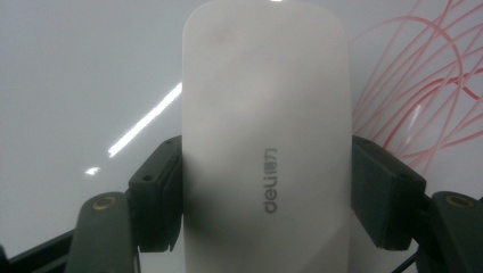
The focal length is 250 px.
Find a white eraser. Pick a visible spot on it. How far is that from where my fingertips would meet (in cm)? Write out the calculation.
Where the fingertips would meet: pixel (262, 153), depth ≈ 11.4 cm
White eraser: pixel (267, 140), depth ≈ 8.5 cm
Ahead = object depth - fingertip depth = 8.5 - 11.4 = -2.9 cm
Right of the fingertips ≈ -0.1 cm
Down from the fingertips ≈ -0.6 cm
Distance = sqrt(ahead^2 + right^2 + down^2) = sqrt((-2.9)^2 + (-0.1)^2 + (-0.6)^2) = 3.0 cm
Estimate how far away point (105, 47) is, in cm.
13.6
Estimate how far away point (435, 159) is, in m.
0.122
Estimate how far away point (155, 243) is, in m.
0.072
